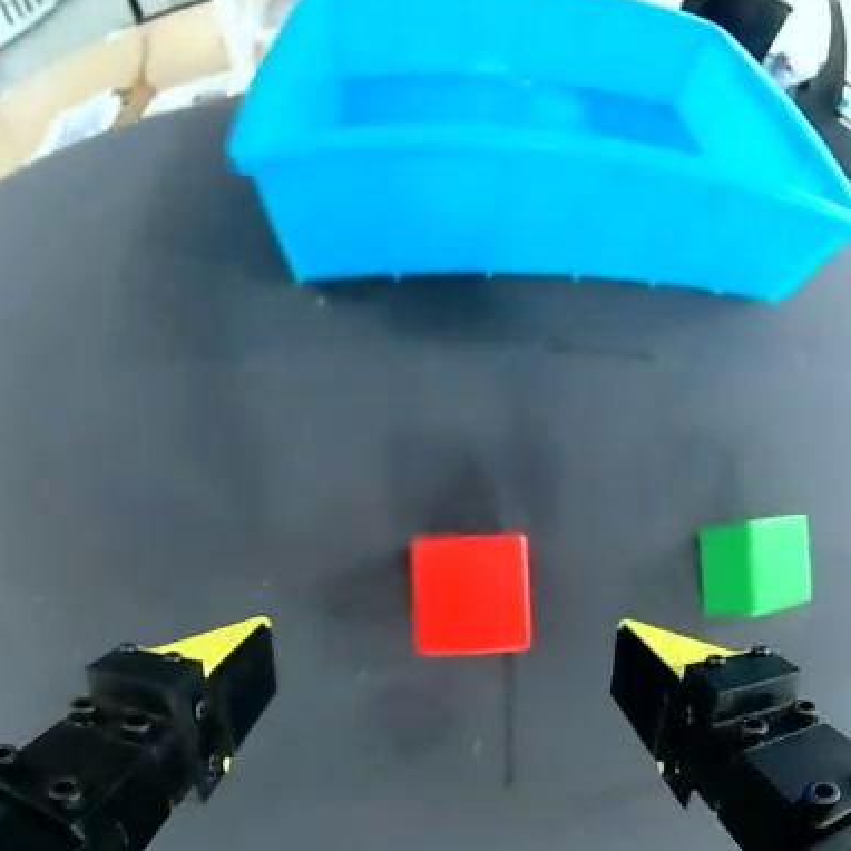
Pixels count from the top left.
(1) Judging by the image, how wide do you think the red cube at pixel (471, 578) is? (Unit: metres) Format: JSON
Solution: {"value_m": 0.029}
